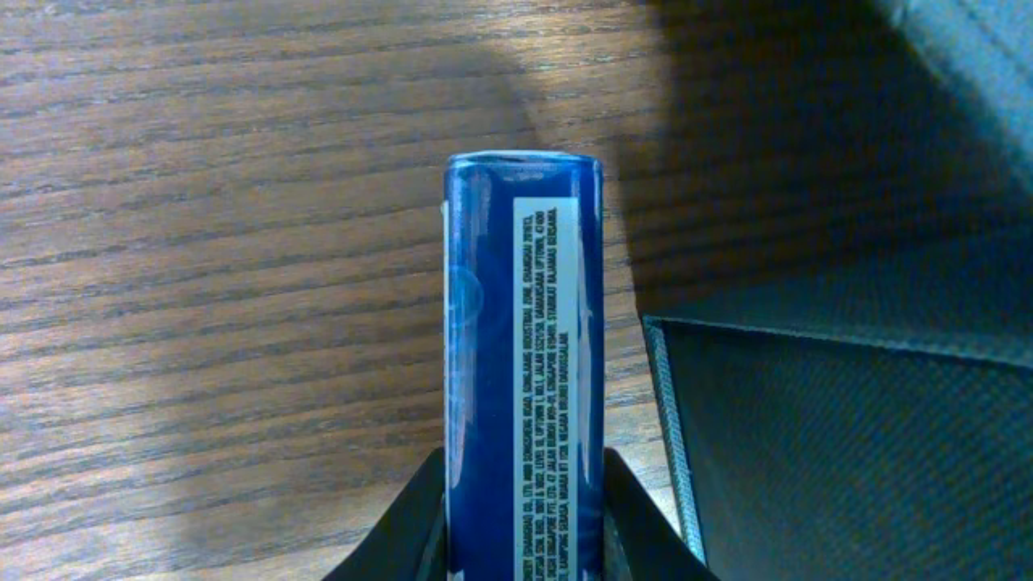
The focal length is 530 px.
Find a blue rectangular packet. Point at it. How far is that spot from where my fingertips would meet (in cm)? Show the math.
Where the fingertips would meet: at (515, 476), depth: about 9.5 cm
Blue rectangular packet: at (522, 210), depth: about 6.8 cm
Ahead = object depth - fingertip depth = 6.8 - 9.5 = -2.7 cm
Right of the fingertips: about 0.1 cm
Down from the fingertips: about -4.4 cm
Distance = sqrt(ahead^2 + right^2 + down^2) = sqrt((-2.7)^2 + 0.1^2 + (-4.4)^2) = 5.2 cm
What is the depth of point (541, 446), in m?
0.068
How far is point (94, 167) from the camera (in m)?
0.092
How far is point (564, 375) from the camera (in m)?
0.068
